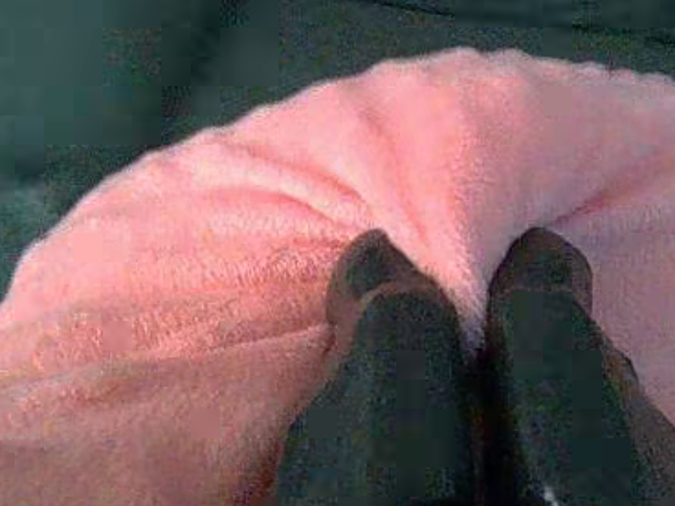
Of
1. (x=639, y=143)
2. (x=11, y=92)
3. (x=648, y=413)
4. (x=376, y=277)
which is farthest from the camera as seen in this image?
(x=11, y=92)

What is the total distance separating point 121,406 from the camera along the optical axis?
84 mm

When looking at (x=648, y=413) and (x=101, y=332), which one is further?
(x=101, y=332)

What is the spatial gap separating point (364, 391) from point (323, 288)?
0.145 ft

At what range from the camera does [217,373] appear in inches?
3.68

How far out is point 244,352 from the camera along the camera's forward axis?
0.323 ft

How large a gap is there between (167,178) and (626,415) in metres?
0.099

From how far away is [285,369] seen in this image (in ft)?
0.312

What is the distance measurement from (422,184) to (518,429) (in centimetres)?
4.6

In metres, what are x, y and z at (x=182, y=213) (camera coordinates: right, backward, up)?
(-0.026, -0.127, 0.007)

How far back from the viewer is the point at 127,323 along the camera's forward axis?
0.358 ft

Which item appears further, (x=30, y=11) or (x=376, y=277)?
(x=30, y=11)

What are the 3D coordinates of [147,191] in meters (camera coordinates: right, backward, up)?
(-0.034, -0.137, 0.011)

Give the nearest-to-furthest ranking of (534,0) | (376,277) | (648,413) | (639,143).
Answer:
1. (648,413)
2. (376,277)
3. (639,143)
4. (534,0)

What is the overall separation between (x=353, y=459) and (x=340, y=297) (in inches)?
1.34

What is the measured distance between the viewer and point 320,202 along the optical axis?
0.376 ft

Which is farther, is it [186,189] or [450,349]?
[186,189]

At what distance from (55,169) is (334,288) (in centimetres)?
37.9

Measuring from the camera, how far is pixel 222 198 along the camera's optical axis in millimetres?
126

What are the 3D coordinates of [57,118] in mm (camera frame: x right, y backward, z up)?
(-158, -431, 77)

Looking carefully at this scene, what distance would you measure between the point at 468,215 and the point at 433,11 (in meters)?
0.781

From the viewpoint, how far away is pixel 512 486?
6.0 cm

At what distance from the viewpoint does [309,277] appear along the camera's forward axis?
4.32 inches
